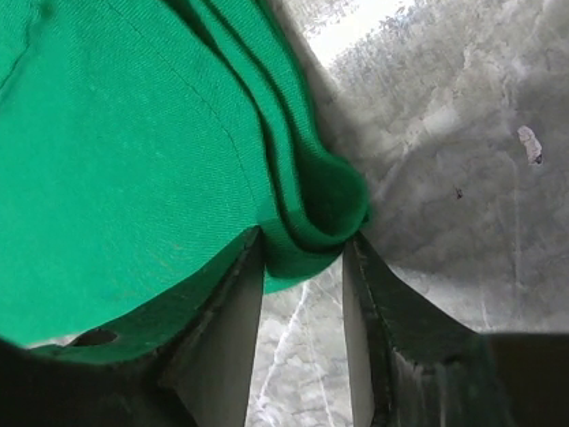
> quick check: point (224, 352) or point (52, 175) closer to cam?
point (224, 352)
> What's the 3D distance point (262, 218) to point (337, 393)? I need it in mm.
about 77 mm
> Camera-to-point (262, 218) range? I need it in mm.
about 157 mm
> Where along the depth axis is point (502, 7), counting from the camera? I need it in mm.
about 95 mm
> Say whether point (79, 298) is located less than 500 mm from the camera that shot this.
yes
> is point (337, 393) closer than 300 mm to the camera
yes
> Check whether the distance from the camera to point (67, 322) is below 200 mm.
no
